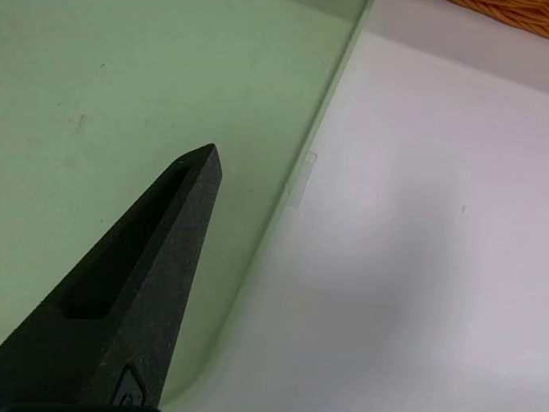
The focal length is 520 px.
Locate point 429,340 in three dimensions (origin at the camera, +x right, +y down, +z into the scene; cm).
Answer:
(6.8, 6.0, 22.4)

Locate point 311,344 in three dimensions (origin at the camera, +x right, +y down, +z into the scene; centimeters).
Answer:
(1.7, 5.9, 22.6)

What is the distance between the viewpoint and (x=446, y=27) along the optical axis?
291 mm

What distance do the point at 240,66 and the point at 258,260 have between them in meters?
0.108

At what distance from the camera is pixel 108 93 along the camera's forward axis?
27.6 centimetres

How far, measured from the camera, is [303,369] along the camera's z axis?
0.730 feet

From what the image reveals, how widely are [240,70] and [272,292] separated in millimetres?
119

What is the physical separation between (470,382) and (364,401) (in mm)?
47

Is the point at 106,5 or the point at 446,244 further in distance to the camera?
the point at 106,5

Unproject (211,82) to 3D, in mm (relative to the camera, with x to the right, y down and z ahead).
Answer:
(-31, -64, 277)

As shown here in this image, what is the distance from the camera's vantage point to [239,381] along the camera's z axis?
22.3cm

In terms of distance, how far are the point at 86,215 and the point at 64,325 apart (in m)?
0.184

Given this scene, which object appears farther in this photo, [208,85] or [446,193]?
[208,85]

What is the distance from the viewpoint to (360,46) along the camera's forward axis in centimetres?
28.6

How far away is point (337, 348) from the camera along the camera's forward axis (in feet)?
0.738

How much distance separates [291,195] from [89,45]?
0.134 meters

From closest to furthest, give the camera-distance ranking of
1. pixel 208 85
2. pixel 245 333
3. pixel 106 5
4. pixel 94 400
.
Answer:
pixel 94 400 → pixel 245 333 → pixel 208 85 → pixel 106 5

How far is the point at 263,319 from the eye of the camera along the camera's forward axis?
0.760 feet

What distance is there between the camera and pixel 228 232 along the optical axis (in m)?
0.246

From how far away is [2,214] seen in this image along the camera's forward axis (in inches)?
9.97

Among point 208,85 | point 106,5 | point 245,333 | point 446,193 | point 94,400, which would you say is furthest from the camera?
point 106,5

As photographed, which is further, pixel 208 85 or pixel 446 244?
pixel 208 85
